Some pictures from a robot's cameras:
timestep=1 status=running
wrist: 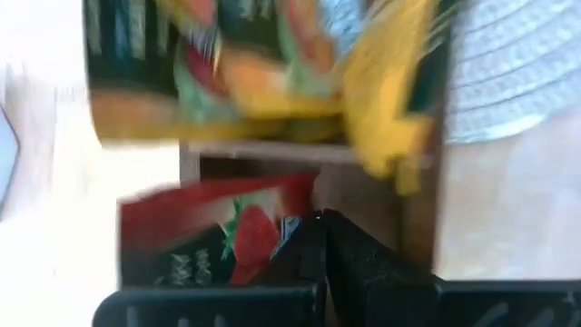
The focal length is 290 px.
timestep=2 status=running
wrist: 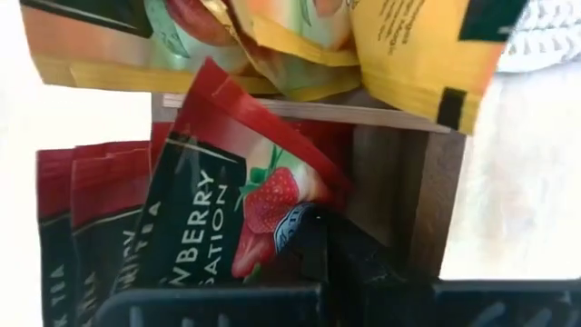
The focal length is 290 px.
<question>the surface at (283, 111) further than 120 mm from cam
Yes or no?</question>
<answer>No.</answer>
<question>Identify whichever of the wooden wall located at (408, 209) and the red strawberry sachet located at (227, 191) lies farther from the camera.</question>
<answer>Probably the wooden wall.</answer>
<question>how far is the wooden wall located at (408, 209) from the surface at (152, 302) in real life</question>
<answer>About 91 mm, straight-line.</answer>
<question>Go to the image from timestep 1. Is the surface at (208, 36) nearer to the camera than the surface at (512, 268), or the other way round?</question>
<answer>The surface at (208, 36) is closer.</answer>
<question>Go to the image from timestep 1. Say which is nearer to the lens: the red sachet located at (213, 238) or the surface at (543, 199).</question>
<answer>Going with the red sachet located at (213, 238).</answer>
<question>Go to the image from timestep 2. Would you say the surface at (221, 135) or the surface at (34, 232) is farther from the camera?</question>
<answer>The surface at (34, 232) is further.</answer>
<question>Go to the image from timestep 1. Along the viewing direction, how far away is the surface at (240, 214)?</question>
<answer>It's about 91 mm away.</answer>
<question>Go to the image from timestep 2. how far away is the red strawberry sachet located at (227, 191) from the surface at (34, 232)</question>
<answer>About 147 mm.</answer>
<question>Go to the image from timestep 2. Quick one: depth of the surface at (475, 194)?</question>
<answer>Roughly 111 mm from the viewpoint.</answer>
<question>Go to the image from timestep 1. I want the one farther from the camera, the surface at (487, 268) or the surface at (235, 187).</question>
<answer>Farther: the surface at (487, 268)</answer>
